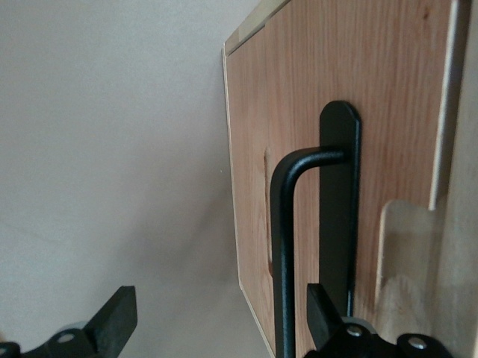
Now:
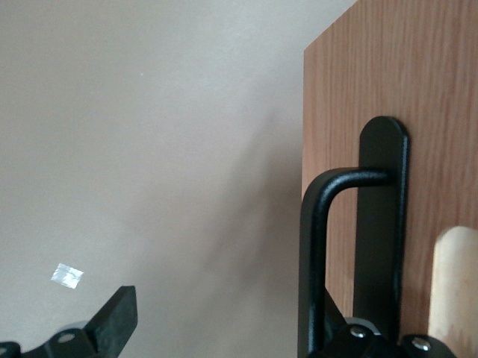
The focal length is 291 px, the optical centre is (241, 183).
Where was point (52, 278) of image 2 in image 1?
out of view
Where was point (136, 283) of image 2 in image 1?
[9, 277]
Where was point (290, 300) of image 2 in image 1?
[182, 274]
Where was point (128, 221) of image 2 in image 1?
out of view
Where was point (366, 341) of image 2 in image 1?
on the gripper
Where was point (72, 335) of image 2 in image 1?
on the gripper
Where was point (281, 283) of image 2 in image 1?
[171, 259]
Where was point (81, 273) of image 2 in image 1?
out of view
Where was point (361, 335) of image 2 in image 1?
on the gripper
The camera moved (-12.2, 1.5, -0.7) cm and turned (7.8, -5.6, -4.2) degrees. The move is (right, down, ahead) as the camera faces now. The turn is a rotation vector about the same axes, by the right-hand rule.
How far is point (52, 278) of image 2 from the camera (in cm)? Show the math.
Same point in image 1: out of view, so can't triangulate
Depth by eye ~ 34.7 cm
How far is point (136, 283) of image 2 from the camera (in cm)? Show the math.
Same point in image 1: (9, 277)
Lens distortion: small
Without the rotation = (9, 277) rotated by (-7.8, 5.6, 4.2) degrees = (35, 298)
Parallax in x = 35 - 136 = -101 px
Pixels from centre = 35 - 241 = -206 px
Depth = (focal length * move right - pixels from centre * move ahead) / parallax = (291 * (-12.2) - (-206) * (-0.7)) / (-101) = (-3550.2 - 144.2) / (-101) = -3694.4 / (-101) = 36.6 cm
